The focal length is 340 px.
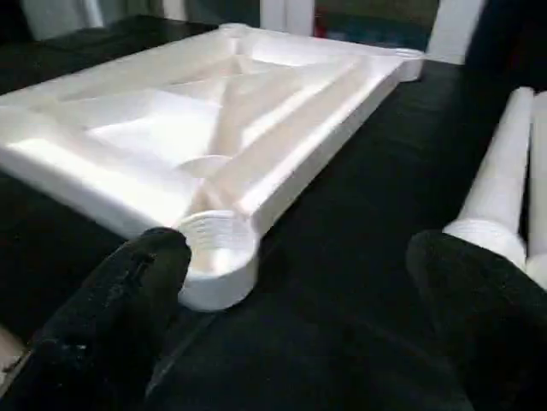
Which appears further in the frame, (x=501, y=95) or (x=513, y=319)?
(x=501, y=95)

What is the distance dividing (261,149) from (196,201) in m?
0.10

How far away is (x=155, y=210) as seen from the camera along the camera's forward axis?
10.04 inches

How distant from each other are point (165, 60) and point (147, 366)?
1.834ft

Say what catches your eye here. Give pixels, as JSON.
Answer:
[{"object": "legs", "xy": [500, 200]}]

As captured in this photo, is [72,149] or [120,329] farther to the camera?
[72,149]

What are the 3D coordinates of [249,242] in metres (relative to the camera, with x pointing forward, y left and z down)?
(0.228, 0.016, 0.024)

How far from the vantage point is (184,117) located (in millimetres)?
437

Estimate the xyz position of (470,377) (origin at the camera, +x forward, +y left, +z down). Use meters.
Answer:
(0.074, -0.044, 0.038)

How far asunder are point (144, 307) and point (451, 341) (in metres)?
0.07

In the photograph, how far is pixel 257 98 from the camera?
1.567 feet

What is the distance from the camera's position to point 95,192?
273 mm

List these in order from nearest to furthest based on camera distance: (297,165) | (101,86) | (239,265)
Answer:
(239,265) → (297,165) → (101,86)

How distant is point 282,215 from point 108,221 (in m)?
0.15

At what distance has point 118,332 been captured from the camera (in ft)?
0.21

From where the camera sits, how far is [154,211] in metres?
0.26

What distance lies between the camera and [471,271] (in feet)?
0.24

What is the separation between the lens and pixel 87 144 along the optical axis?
0.30m
